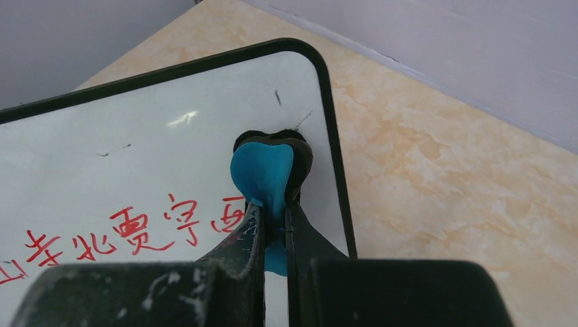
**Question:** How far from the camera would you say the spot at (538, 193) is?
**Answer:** 0.289 m

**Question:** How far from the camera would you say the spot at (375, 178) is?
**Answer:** 0.315 m

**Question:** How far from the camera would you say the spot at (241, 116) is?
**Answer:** 0.153 m

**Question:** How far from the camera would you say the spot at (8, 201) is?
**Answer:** 0.159 m

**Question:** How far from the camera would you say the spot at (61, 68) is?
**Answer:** 0.474 m

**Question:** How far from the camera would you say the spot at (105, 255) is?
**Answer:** 0.180 m

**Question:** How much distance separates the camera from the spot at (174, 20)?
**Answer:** 0.505 m

